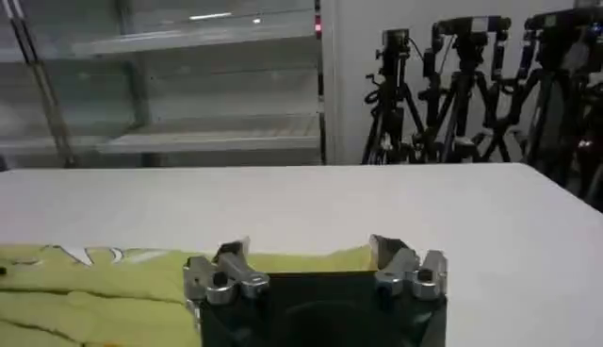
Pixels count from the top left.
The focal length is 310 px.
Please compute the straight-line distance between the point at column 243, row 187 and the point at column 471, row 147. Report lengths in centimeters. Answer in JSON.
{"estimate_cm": 97.2}
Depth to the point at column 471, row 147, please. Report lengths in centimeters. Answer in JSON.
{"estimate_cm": 118.5}
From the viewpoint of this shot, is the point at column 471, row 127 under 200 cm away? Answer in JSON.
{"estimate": true}
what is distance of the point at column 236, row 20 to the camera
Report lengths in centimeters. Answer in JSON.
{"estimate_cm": 135.3}
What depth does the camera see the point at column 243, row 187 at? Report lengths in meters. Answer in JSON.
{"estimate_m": 0.582}
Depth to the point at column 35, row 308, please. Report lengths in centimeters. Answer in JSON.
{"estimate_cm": 31.0}
